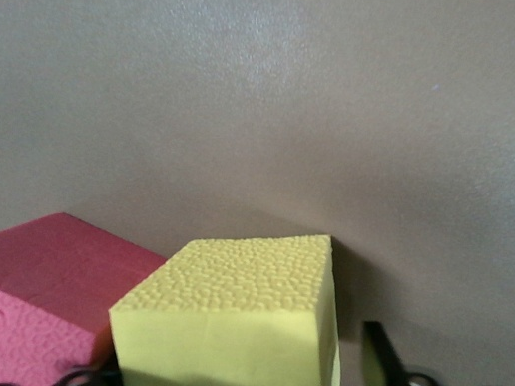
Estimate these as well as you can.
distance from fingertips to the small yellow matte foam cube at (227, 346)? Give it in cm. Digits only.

6.6

